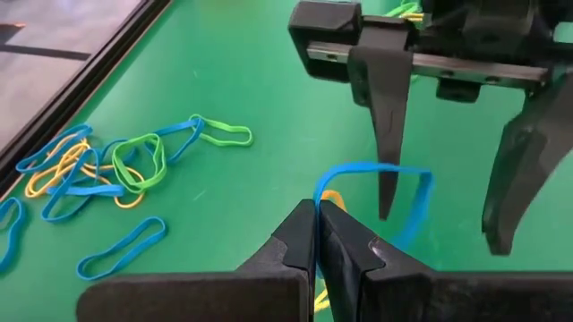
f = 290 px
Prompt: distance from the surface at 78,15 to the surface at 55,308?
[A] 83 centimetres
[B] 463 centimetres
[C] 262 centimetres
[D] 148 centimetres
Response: C

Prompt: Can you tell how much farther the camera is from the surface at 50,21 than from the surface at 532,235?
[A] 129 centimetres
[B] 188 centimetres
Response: B

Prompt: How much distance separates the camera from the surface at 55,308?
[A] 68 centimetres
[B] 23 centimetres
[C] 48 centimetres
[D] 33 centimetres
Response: B

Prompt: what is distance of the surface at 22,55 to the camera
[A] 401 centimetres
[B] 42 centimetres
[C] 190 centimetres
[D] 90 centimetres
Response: C

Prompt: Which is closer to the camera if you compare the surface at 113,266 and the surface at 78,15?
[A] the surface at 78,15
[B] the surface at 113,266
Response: B

